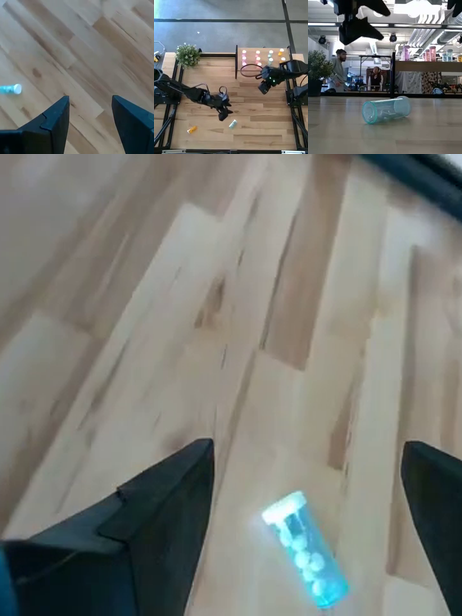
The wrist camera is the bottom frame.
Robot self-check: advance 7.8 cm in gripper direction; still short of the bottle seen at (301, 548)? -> Yes
